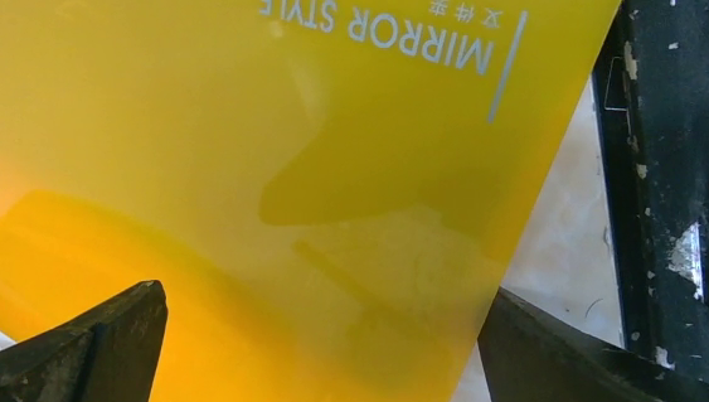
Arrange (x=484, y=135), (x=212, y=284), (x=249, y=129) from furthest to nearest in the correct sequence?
(x=212, y=284) > (x=249, y=129) > (x=484, y=135)

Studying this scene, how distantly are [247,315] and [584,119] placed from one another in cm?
11.8

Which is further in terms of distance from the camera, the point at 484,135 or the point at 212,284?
the point at 212,284

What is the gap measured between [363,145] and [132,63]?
7.8 centimetres

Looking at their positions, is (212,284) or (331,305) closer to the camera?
(331,305)

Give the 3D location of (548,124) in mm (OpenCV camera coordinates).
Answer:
(42, -16, 121)

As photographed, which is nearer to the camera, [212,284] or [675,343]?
[675,343]

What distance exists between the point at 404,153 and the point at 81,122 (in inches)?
4.69

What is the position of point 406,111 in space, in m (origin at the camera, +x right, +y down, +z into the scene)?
(0.012, -0.021, 0.129)

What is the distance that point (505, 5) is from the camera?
11.3 centimetres

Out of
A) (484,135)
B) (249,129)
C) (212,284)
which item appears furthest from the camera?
(212,284)

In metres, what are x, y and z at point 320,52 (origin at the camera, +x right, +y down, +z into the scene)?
(-0.008, -0.035, 0.132)

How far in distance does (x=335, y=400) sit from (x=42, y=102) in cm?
14.7

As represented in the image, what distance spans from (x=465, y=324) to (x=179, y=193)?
9.7cm

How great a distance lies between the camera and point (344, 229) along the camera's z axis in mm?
149

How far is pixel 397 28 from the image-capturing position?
0.401 ft

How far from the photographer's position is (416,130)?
5.10 inches

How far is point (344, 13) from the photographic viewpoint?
0.126 metres

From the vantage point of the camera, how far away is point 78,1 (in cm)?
16.2

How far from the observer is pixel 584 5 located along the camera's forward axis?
111mm

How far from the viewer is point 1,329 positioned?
0.264m

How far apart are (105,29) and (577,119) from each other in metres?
0.134

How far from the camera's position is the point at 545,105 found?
0.119 metres
